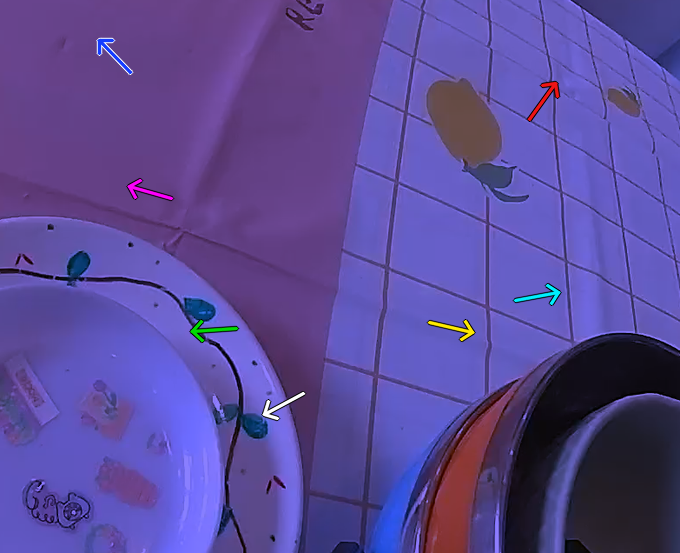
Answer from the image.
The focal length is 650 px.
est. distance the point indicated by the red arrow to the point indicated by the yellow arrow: 21.7 cm
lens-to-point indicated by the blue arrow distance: 24.8 cm
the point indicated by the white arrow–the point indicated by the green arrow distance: 3.2 cm
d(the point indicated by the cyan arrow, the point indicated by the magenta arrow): 19.4 cm
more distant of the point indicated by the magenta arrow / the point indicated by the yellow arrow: The point indicated by the yellow arrow
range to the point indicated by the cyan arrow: 29.2 cm
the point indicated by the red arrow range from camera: 39.0 cm
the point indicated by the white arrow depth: 18.0 cm
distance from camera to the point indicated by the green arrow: 18.6 cm
